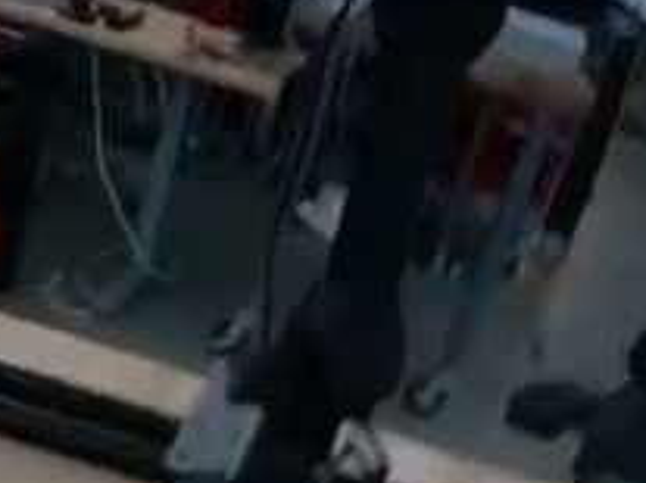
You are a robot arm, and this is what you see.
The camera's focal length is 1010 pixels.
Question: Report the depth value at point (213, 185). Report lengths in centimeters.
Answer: 401 cm.

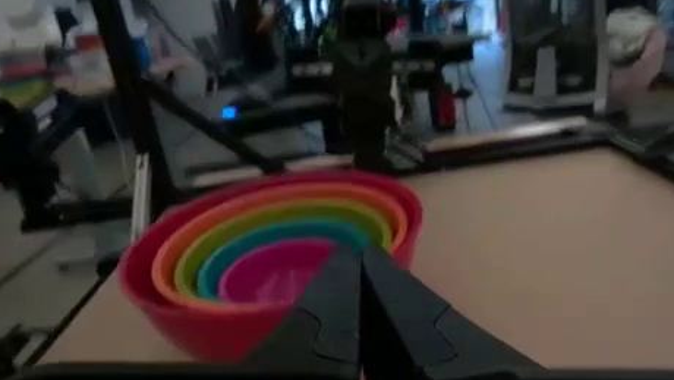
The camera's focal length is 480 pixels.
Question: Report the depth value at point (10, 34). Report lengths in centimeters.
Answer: 199 cm.

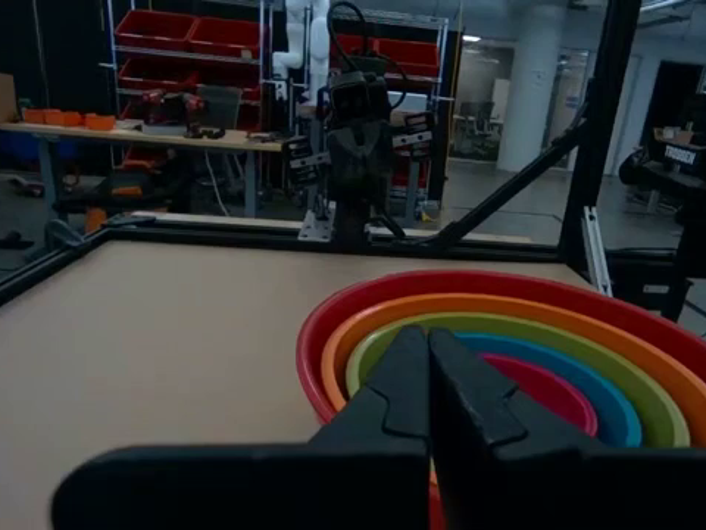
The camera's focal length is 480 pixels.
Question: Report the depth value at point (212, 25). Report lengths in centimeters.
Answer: 375 cm.

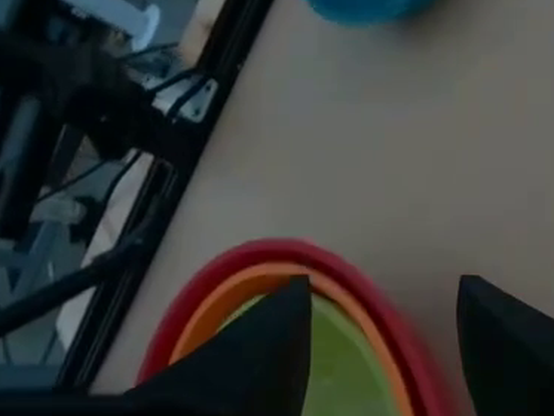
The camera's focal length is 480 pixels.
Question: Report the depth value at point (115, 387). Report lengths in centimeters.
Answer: 63 cm.

